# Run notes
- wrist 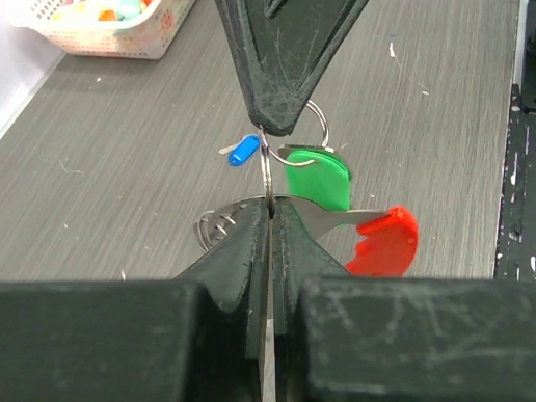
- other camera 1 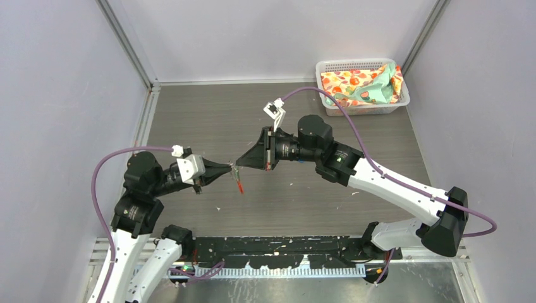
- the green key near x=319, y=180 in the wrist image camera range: 6.0 inches
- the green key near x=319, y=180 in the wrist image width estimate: 0.9 inches
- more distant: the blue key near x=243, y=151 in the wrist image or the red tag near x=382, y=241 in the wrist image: The blue key
